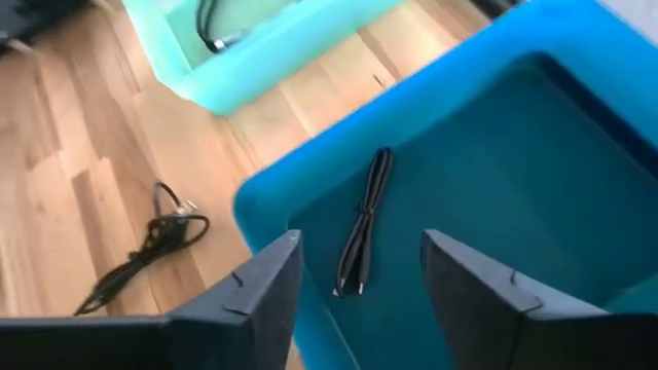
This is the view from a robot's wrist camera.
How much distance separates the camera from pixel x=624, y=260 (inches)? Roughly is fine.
8
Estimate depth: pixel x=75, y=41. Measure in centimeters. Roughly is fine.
39
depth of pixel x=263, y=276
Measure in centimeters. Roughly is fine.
7
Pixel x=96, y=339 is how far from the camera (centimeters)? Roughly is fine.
3
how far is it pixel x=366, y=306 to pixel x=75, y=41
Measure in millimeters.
443
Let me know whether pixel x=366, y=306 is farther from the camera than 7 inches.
Yep
